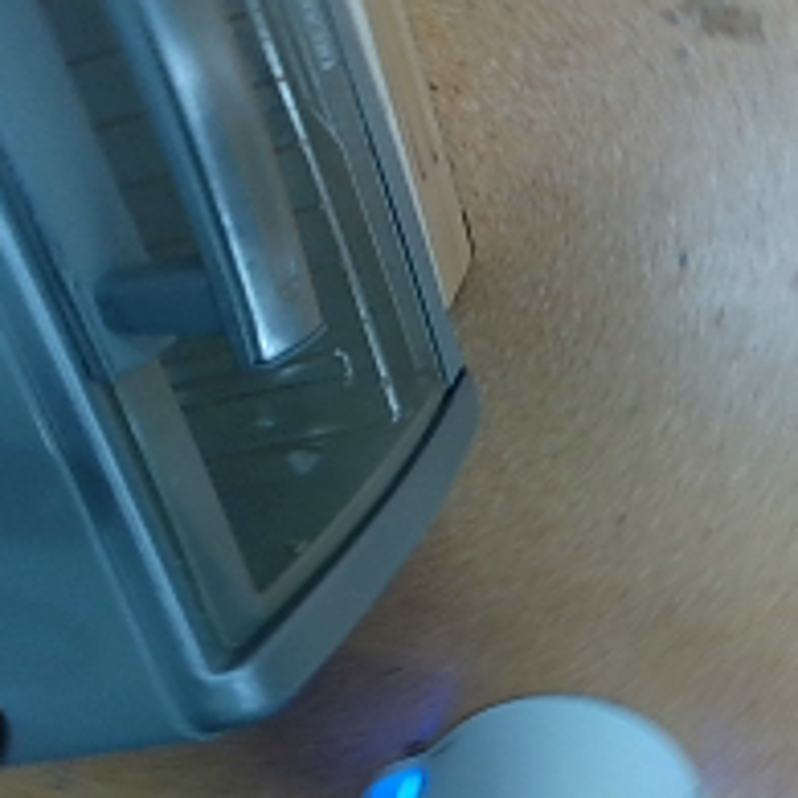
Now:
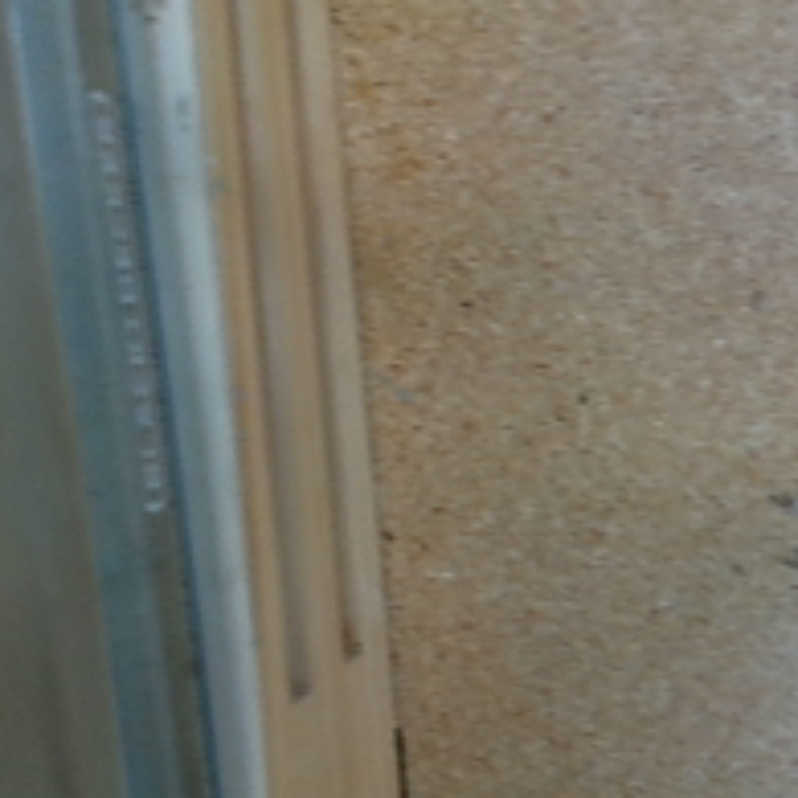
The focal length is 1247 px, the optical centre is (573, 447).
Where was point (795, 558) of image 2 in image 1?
[683, 53]
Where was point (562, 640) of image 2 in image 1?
[552, 134]
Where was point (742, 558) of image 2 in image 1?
[651, 58]
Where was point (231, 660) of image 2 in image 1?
[394, 151]
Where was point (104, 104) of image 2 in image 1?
out of view
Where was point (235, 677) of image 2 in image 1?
[398, 160]
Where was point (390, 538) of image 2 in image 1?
[436, 89]
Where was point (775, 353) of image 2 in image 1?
out of view
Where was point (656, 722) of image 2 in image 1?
[615, 172]
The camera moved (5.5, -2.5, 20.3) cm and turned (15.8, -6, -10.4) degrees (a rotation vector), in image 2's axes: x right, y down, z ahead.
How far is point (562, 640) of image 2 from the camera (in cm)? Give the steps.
Same point in image 1: (552, 134)
Lens distortion: small
Without the rotation = (552, 134) rotated by (-15.8, 6, 10.4) degrees = (706, 495)
Shift in y = 495 − 640 = -145 px
Pixels from centre = 495 − 447 = 48 px
Depth = (focal length × move down − pixels from centre × move ahead) / shift = (1247 × (-2.5) − 48 × 20.3) / (-145) = (-3117.5 − 974.4) / (-145) = -4091.9 / (-145) = 28.2 cm
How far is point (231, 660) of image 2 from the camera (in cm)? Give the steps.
Same point in image 1: (394, 151)
Lens distortion: small
Without the rotation = (394, 151) rotated by (-15.8, 6, 10.4) degrees = (553, 485)
Shift in x = 553 − 231 = 322 px
Pixels from centre = 553 − 573 = -20 px
Depth = (focal length × move right − pixels from centre × move ahead) / shift = (1247 × 5.5 − (-20) × 20.3) / 322 = (6858.5 − (-406)) / 322 = 7264.5 / 322 = 22.6 cm
